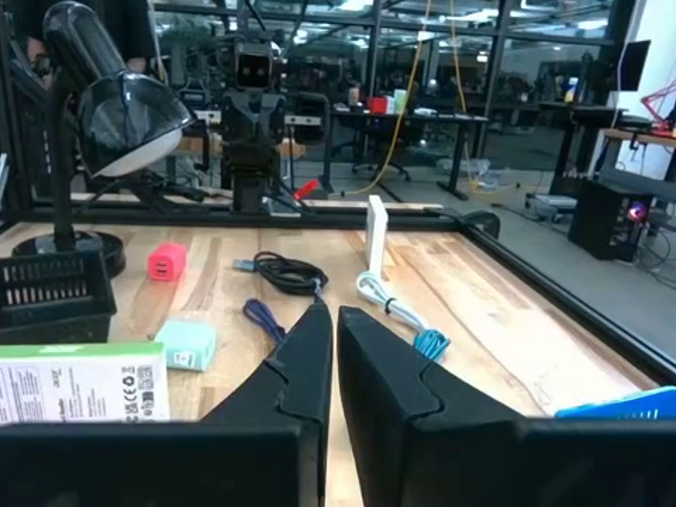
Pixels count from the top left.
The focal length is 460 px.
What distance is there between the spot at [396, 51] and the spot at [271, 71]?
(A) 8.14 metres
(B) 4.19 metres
B
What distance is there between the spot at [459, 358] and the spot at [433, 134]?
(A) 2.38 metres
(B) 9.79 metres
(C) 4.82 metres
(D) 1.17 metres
C
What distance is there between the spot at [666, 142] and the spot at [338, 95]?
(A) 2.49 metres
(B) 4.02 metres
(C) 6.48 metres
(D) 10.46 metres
A
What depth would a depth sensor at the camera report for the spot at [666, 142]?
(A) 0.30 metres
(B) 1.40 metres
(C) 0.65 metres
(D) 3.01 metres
D
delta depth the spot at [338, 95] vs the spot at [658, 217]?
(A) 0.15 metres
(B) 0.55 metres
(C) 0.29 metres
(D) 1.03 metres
D
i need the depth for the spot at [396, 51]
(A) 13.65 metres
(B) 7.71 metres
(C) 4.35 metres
C
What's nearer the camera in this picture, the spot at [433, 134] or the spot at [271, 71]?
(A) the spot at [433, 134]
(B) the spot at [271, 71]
B
